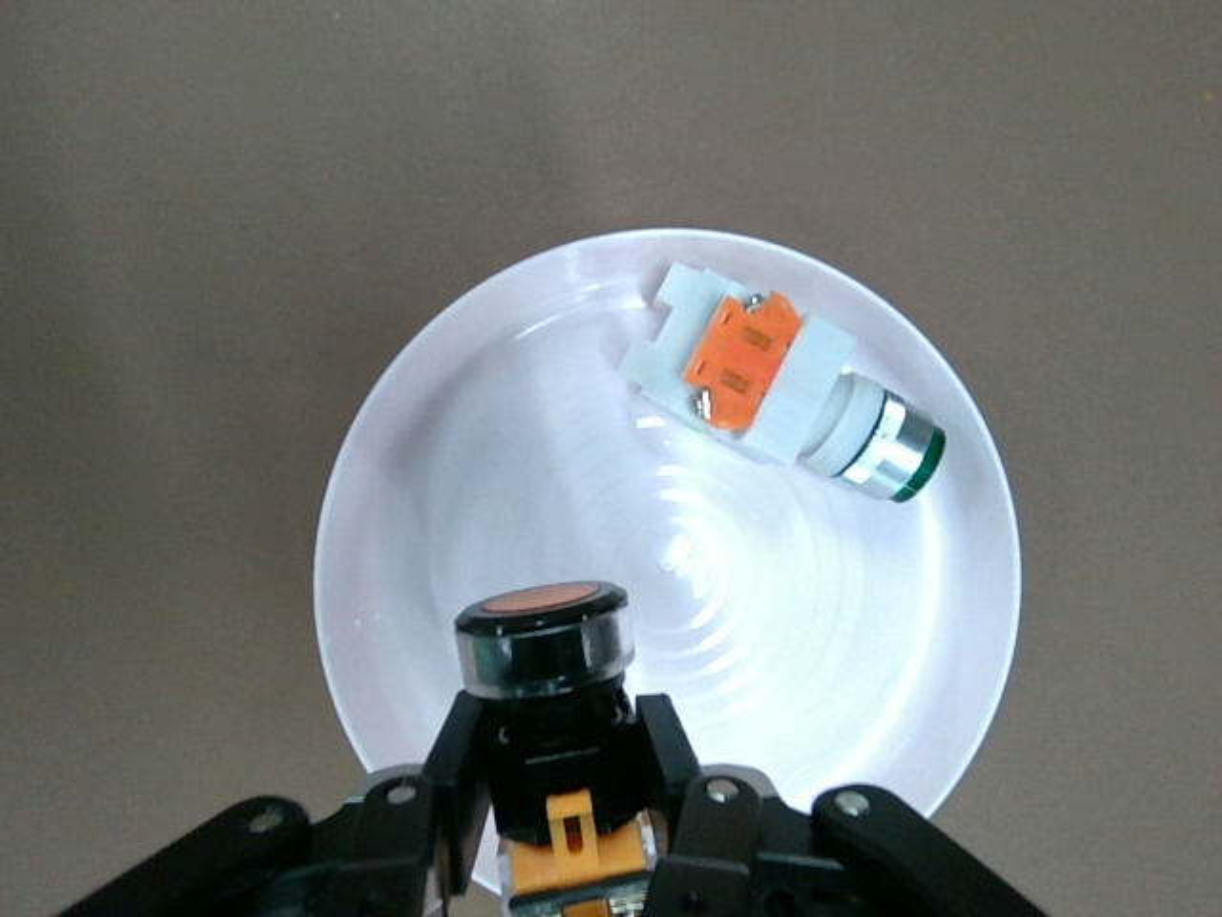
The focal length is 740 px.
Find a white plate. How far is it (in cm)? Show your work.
Location: (825, 629)
Opposite edges: (330, 481), (1019, 543)
Apparent span = √((1019 − 330)² + (543 − 481)²) = 692 px
Actual span ≈ 18.0 cm
Distance = focal length × actual span / apparent span = 740 × 18.0 / 692 = 19.2 cm
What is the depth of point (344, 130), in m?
0.20
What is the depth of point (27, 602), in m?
0.20
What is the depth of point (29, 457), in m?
0.20
